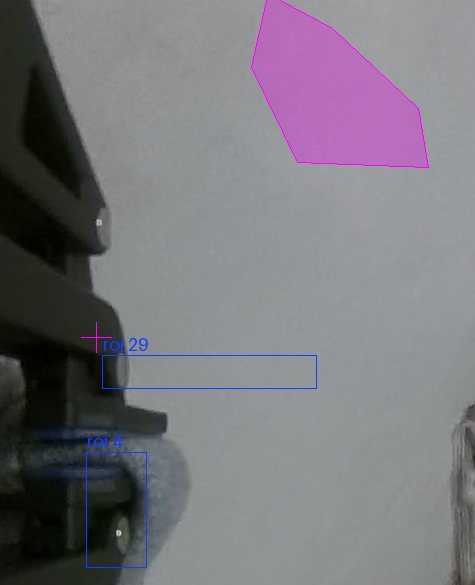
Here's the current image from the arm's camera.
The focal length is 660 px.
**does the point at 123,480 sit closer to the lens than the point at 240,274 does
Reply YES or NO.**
YES

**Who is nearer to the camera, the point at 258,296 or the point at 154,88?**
the point at 154,88

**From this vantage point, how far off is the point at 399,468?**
roughly 58.0 cm

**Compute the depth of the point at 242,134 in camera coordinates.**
roughly 42.7 cm

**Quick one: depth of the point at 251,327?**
roughly 42.2 cm

